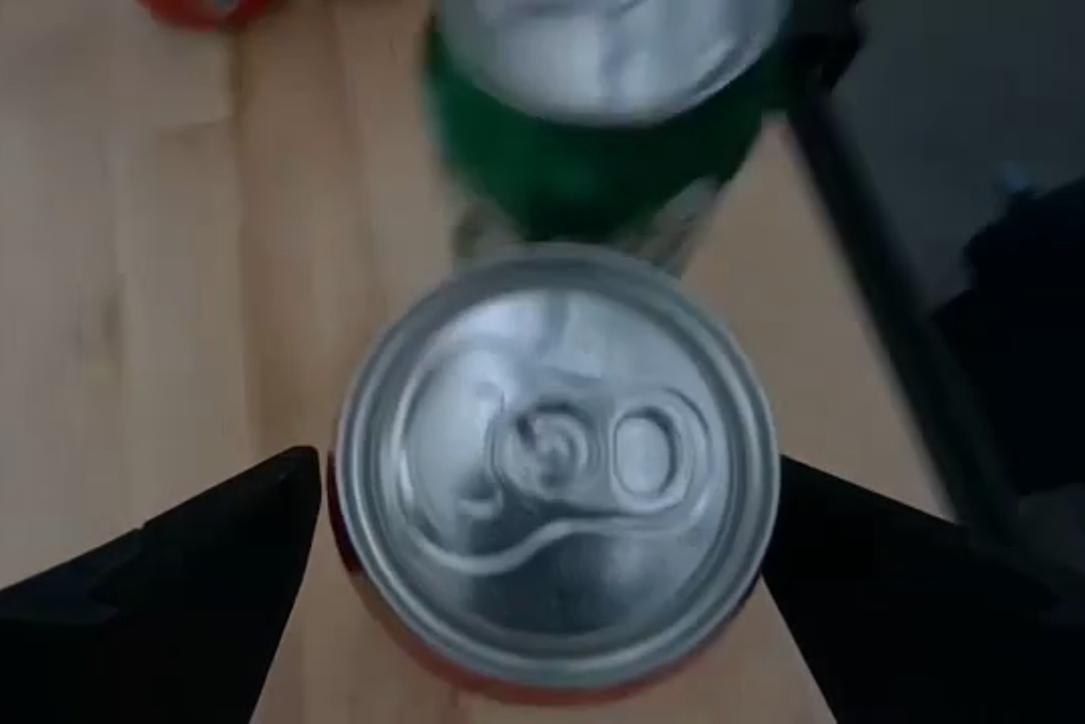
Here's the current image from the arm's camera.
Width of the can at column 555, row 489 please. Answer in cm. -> 5.7
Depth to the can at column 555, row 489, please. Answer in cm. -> 8.1
